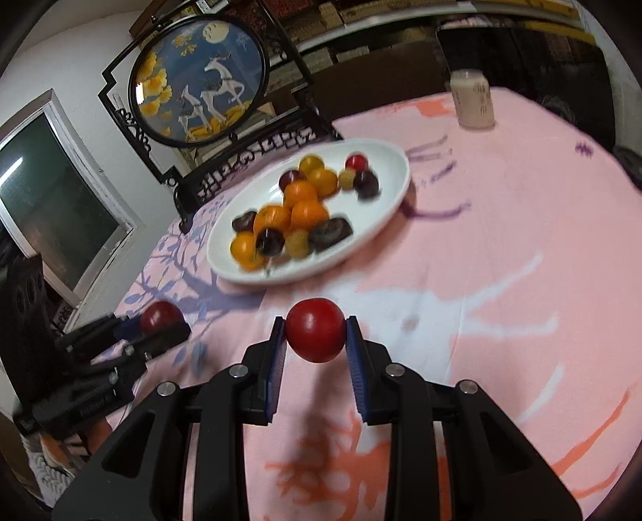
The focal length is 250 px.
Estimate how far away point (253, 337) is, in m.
0.203
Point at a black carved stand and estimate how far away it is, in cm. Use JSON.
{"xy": [201, 80], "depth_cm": 35.3}
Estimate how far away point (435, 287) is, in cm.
16.2
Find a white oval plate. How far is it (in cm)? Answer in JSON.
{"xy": [385, 192], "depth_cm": 24.8}
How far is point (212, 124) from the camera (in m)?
0.419
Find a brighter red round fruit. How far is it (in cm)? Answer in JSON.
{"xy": [316, 327], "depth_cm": 11.0}
